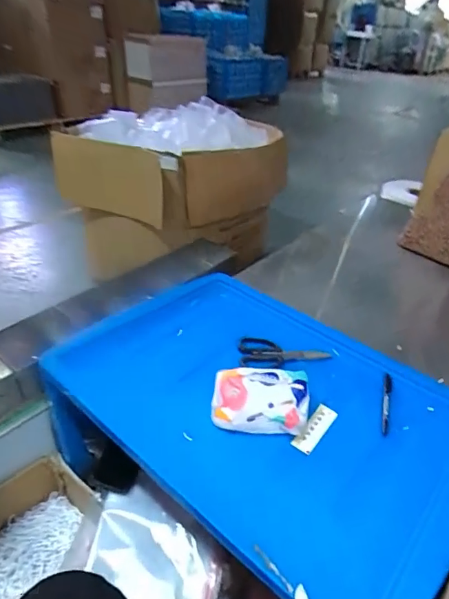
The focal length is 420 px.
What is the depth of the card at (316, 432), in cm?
62.7
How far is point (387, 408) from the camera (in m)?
0.676
